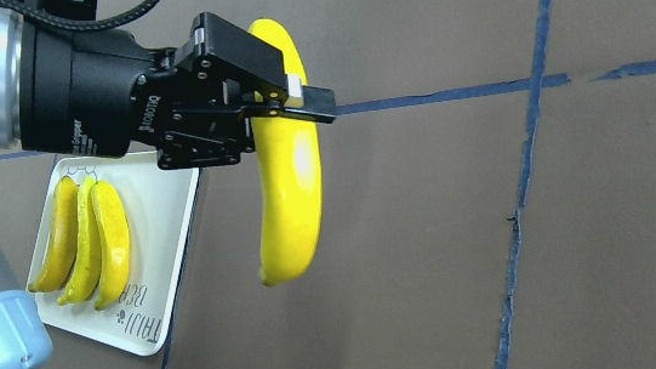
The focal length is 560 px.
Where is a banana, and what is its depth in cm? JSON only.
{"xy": [62, 239], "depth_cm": 84.8}
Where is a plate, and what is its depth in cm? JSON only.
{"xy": [159, 197], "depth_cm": 75.4}
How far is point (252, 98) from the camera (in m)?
0.297
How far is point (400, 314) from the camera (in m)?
0.486
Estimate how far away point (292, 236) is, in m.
0.325
